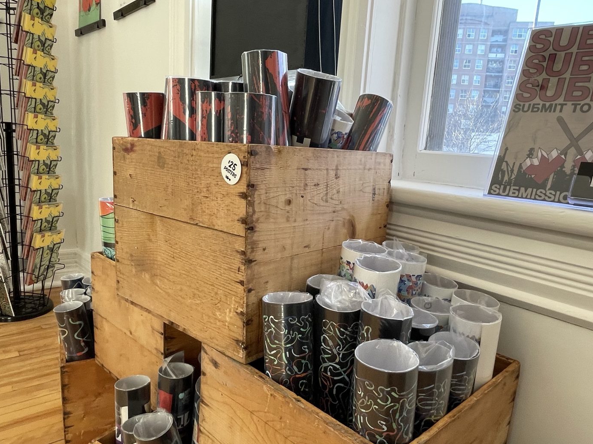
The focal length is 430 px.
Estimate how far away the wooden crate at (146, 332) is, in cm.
107.0
